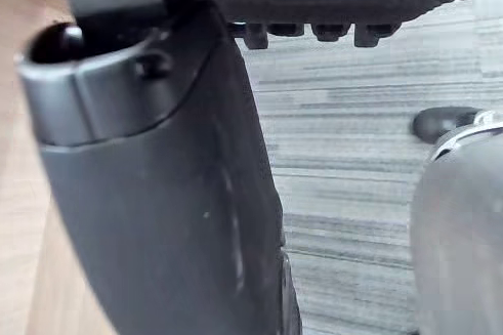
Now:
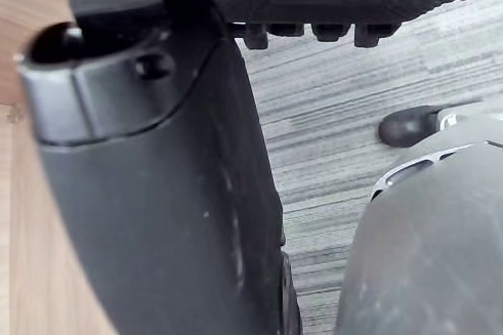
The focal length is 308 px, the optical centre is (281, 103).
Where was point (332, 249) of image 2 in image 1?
[340, 220]
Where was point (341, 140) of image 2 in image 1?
[373, 122]
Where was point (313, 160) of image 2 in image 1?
[341, 134]
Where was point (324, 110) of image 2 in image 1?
[363, 89]
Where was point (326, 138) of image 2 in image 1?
[358, 117]
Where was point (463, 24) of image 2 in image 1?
out of view
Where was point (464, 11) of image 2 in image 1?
out of view
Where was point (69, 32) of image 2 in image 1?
on the gripper
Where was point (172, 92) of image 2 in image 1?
on the gripper
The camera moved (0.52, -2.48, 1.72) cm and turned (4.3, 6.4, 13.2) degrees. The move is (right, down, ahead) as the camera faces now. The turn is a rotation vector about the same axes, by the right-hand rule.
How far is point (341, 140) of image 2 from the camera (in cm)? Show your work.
Match in image 1: (373, 122)
Lens distortion: small
Without the rotation = (373, 122) rotated by (-4.3, -6.4, -13.2) degrees = (342, 127)
Disparity in y = 127 - 140 = -13 px
Pixels from centre = 127 - 103 = 24 px
Depth = (focal length * move down - pixels from centre * move ahead) / disparity = (308 * (-2.48) - 24 * 1.72) / (-13) = (-763.84 - 41.28) / (-13) = -805.12 / (-13) = 61.9 cm
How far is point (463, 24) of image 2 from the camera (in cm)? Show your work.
Match in image 1: out of view, so can't triangulate
Depth ≈ 58.7 cm
